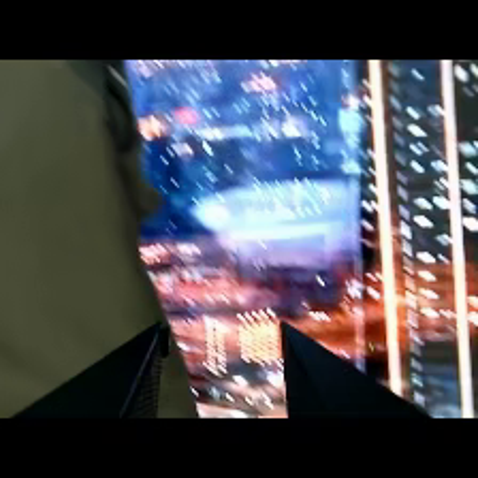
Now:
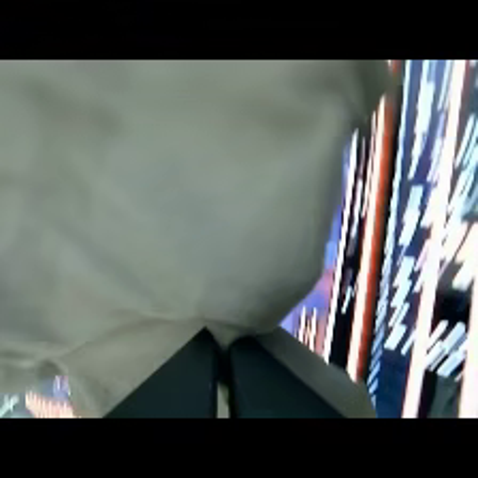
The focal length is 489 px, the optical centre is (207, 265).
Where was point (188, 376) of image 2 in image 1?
on the gripper
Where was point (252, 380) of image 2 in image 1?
on the gripper
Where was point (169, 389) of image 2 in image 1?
on the gripper
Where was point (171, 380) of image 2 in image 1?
on the gripper
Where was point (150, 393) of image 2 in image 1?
on the gripper
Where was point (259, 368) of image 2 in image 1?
on the gripper
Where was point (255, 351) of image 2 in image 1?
on the gripper
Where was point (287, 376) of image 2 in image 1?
on the gripper
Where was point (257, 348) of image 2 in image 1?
on the gripper
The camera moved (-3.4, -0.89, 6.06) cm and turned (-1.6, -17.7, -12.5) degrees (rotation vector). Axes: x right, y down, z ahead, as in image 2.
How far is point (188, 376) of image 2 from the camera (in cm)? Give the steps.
Same point in image 1: it moves with the camera, so can't triangulate
Estimated depth: about 14.9 cm
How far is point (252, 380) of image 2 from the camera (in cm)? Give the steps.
Same point in image 1: it moves with the camera, so can't triangulate
Estimated depth: about 14.1 cm
